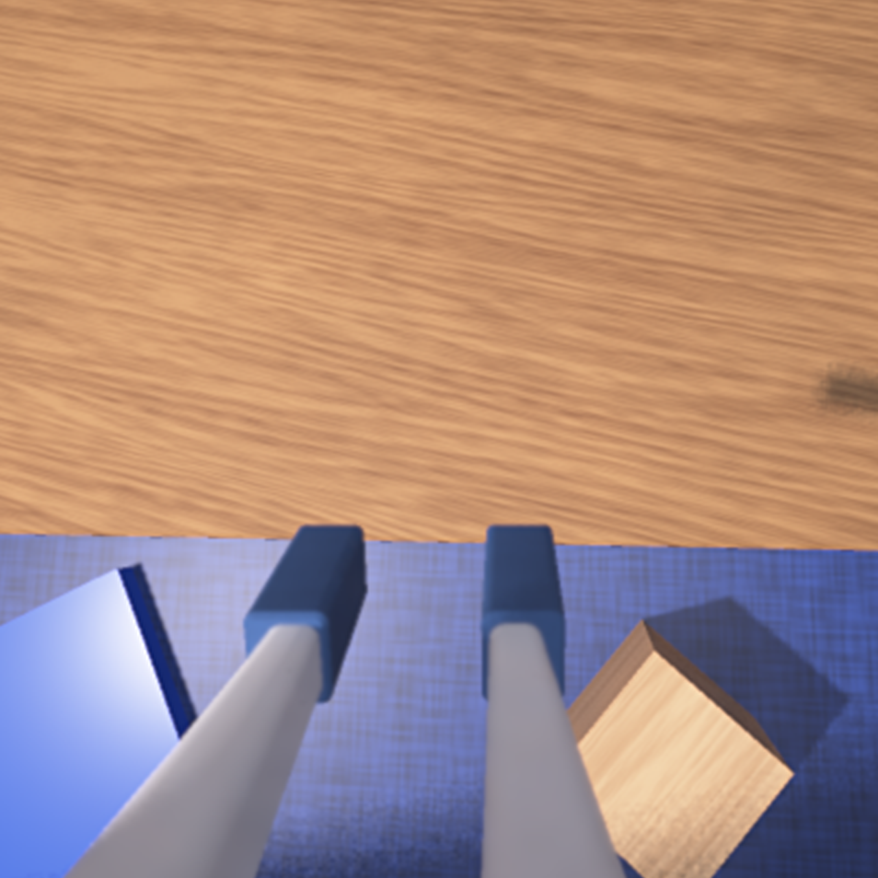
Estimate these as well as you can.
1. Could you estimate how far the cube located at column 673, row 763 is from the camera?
0.207 m.
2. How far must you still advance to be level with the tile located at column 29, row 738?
0.145 m.
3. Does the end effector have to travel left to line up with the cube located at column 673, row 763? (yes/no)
No.
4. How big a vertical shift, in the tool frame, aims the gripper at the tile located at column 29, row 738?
0.151 m down.
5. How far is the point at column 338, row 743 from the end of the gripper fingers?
0.212 m.
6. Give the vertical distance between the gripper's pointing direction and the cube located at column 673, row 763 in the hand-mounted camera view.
0.112 m down.
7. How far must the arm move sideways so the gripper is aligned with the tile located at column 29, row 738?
0.165 m to the left.
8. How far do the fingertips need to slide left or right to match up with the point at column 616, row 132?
0.054 m to the right.
